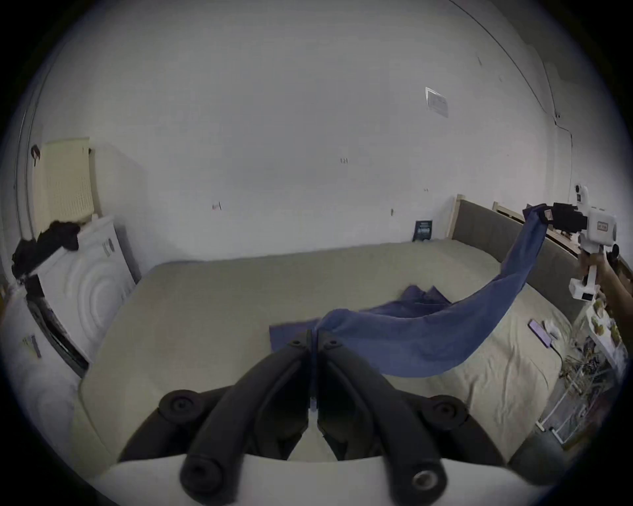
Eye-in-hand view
<question>Identify the one closer to the camera: the spot at pixel (410, 216) or the spot at pixel (176, 306).</question>
<answer>the spot at pixel (176, 306)</answer>
<question>Quick one: depth of the spot at pixel (237, 249)?</question>
<answer>~92.2 cm</answer>
<question>What distance is the spot at pixel (157, 190) from the camera at?</question>
<answer>~67.5 cm</answer>
<question>Any idea how far the spot at pixel (365, 116) is from the spot at pixel (237, 249)?</question>
<answer>~96.5 cm</answer>
<question>Where along the depth axis is the spot at pixel (267, 188), counting from the camera?</question>
<answer>~83.2 cm</answer>
<question>Estimate depth: the spot at pixel (311, 195).</question>
<answer>~89.8 cm</answer>
